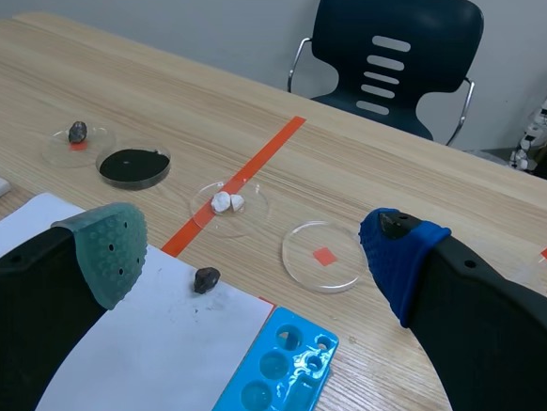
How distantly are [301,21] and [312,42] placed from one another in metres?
0.105

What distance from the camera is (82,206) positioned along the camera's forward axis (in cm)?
42.0

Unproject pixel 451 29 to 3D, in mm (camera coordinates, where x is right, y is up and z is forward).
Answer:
(465, 459, 938)

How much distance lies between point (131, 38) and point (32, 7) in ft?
1.115

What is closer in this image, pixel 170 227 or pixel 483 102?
pixel 170 227

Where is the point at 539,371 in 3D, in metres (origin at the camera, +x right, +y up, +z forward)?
(0.048, -0.030, 0.063)

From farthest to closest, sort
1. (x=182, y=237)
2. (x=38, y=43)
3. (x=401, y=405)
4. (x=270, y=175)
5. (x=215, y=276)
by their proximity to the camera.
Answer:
(x=38, y=43) > (x=270, y=175) > (x=182, y=237) > (x=215, y=276) > (x=401, y=405)

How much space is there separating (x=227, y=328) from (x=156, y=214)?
16.3 cm

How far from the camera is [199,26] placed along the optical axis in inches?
47.55

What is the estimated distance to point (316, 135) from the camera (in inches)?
22.02

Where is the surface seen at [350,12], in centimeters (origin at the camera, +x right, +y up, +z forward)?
(21.2, 53.3, 101.0)

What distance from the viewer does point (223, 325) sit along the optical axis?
0.329m

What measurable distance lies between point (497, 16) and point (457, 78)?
55.9 cm

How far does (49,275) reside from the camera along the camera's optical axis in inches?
3.46

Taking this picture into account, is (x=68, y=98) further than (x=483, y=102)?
No

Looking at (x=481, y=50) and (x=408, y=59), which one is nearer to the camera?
(x=408, y=59)

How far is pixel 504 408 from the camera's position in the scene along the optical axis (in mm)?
72

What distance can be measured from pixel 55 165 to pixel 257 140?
261 millimetres

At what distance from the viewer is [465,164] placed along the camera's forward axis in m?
0.539

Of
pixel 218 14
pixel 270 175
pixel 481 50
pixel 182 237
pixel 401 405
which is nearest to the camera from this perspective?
pixel 401 405

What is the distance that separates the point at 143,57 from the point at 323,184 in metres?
0.446

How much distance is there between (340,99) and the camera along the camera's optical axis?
4.000 ft

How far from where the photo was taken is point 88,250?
102mm
